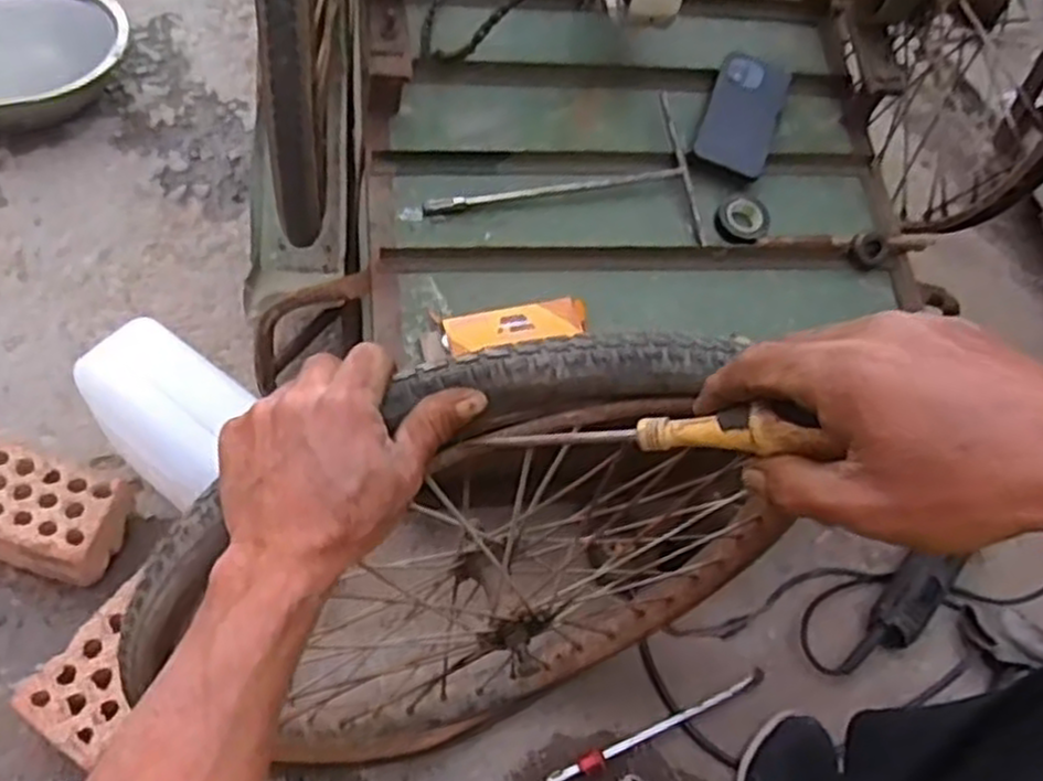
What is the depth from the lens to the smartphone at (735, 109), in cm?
95.8
